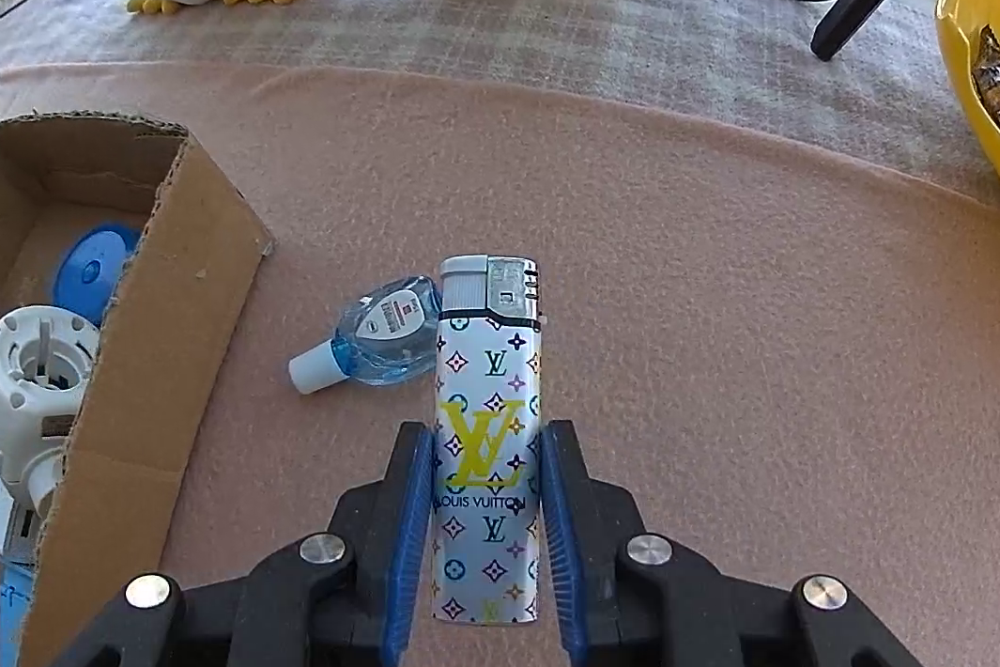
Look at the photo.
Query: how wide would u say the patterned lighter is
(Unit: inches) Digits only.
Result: 0.8
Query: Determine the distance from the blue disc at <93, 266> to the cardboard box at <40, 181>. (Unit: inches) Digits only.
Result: 3.7
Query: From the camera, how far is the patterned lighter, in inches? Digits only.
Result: 4.8
